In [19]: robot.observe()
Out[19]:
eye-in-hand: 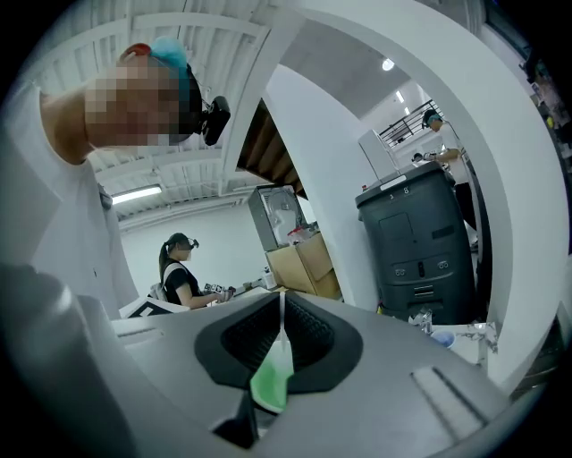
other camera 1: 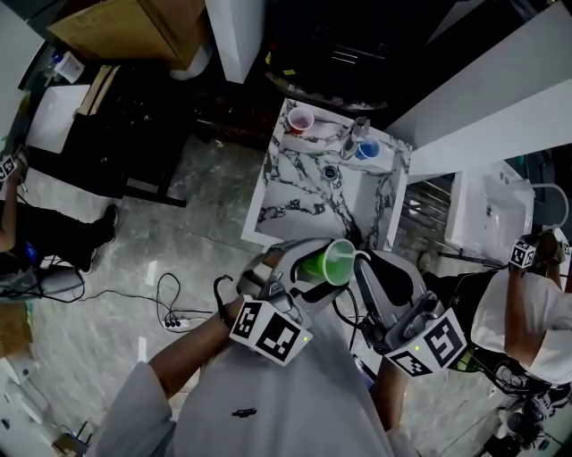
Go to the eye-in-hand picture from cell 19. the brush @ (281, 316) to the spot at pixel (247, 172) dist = 2.64 meters
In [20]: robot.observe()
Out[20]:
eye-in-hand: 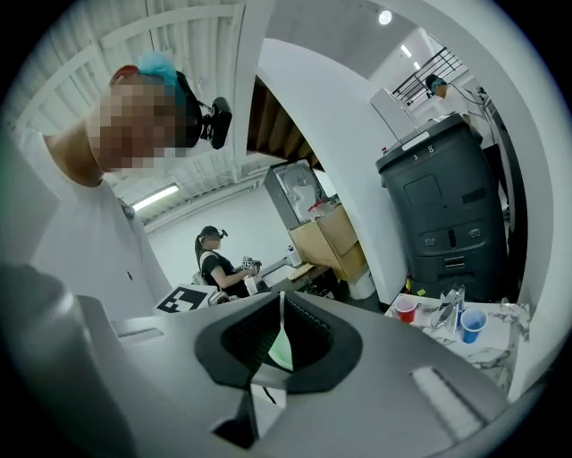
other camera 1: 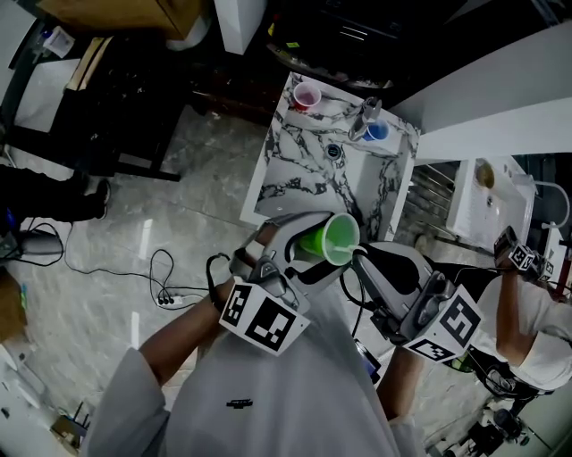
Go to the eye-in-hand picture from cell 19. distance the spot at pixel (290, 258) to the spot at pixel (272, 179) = 2.03 meters
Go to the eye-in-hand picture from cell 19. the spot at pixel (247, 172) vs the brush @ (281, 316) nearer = the brush @ (281, 316)
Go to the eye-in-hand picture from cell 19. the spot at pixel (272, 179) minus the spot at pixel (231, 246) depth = -0.63 meters
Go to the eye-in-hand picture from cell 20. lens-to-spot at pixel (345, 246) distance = 0.81 meters
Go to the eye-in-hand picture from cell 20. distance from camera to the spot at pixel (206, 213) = 3.17 meters
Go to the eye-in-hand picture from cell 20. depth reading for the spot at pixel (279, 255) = 3.40 meters
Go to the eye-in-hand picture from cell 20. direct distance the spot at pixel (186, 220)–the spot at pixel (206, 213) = 0.56 meters
